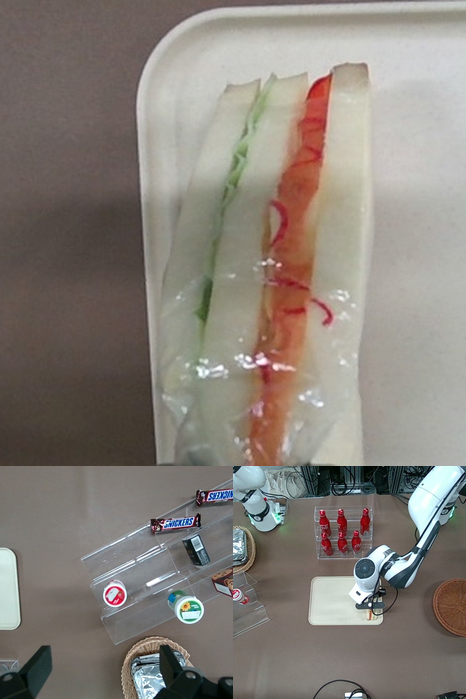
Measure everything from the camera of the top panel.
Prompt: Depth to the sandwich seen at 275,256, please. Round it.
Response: 14 centimeters

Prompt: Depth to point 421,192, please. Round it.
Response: 20 centimeters

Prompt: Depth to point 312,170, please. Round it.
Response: 15 centimeters

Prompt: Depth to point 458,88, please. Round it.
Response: 20 centimeters

